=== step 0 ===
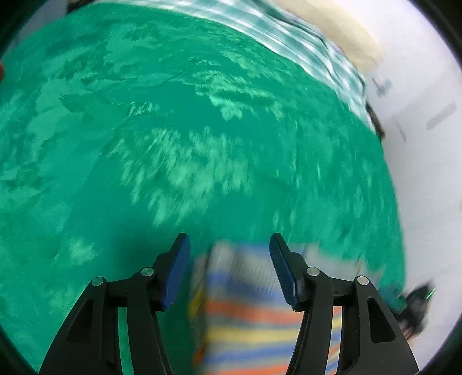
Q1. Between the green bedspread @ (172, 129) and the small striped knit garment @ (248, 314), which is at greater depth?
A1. The green bedspread

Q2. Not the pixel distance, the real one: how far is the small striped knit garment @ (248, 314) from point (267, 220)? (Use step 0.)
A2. Roughly 10.5cm

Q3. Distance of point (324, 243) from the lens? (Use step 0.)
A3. Roughly 21.8cm

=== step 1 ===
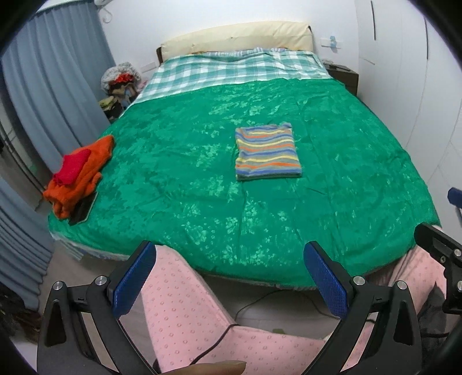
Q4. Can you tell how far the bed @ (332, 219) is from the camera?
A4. Roughly 36.5cm

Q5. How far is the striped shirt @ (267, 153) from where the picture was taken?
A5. Roughly 51.5cm

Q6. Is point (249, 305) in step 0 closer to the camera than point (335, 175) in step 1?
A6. Yes

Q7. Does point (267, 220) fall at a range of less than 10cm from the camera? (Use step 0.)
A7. No

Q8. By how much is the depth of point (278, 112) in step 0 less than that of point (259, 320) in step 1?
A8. 33.5cm

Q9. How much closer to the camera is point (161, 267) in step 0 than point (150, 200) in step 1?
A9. 42.8cm

